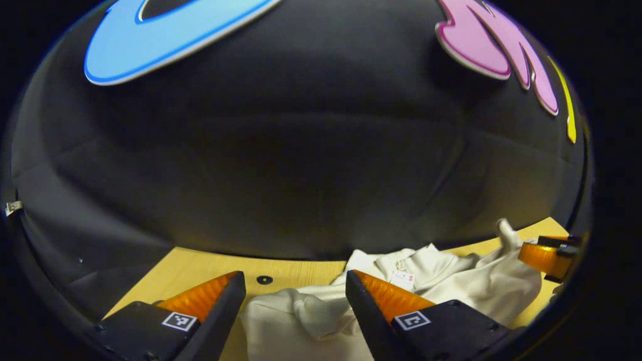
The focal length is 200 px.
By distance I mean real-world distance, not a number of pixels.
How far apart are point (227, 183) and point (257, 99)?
11.0cm

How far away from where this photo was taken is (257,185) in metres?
0.202

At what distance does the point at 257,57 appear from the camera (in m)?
0.121

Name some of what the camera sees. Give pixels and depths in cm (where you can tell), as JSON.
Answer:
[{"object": "cream-white garment", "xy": [302, 338]}, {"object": "light wooden table", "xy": [190, 269], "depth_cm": 26.8}]

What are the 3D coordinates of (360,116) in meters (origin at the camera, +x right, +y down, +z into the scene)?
(0.034, -0.060, 0.154)

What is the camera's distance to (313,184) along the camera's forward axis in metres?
0.200

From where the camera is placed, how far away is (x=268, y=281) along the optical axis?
0.873 feet

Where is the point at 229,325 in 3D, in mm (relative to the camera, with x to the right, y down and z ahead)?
(-47, 93, 74)

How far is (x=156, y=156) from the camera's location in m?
0.174

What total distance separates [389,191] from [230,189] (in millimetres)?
174

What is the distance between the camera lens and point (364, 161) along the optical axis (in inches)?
7.16

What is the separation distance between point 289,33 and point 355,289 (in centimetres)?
20.9

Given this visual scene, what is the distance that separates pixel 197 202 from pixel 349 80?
23.4cm

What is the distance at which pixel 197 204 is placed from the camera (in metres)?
0.223

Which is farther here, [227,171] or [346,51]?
[227,171]

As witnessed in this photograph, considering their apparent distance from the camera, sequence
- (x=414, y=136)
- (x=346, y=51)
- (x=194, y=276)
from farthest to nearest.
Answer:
(x=194, y=276) → (x=414, y=136) → (x=346, y=51)

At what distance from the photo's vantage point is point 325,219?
0.237m

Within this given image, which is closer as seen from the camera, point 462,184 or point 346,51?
point 346,51
